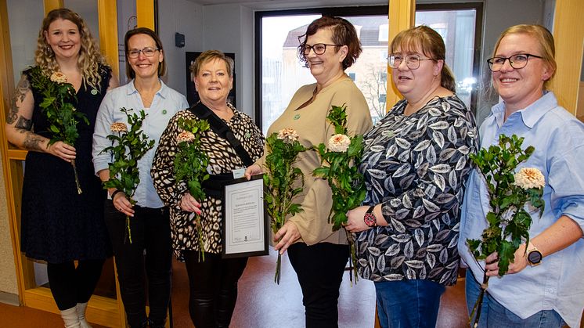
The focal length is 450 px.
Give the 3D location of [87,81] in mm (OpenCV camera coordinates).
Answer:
(-1185, -476, 2588)

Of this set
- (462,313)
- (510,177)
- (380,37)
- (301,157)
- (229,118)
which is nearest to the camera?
(510,177)

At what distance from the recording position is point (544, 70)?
1.43 m

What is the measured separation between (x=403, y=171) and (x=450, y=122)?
0.23 m

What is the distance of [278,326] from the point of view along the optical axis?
3.00m

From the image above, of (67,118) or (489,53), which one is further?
(67,118)

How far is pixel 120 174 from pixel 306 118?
3.53 ft

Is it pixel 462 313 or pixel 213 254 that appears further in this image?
pixel 462 313

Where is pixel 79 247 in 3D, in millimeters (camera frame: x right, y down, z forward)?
(-1230, 485, 2586)

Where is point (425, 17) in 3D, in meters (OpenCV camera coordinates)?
(0.65, -0.71, 2.18)

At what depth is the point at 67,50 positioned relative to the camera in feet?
8.30

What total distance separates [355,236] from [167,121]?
1.23 m

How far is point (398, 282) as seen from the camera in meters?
1.65

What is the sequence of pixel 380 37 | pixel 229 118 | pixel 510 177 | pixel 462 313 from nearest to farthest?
1. pixel 510 177
2. pixel 229 118
3. pixel 380 37
4. pixel 462 313

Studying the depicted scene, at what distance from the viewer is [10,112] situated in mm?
2604

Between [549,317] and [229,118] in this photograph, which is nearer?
[549,317]

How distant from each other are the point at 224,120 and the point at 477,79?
1.20 m

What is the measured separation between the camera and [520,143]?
1.31m

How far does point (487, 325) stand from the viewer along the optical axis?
1522 millimetres

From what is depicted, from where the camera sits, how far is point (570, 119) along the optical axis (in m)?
1.37

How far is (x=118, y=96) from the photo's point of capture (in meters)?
2.40

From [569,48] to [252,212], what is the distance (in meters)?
1.52

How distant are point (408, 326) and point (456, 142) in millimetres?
718
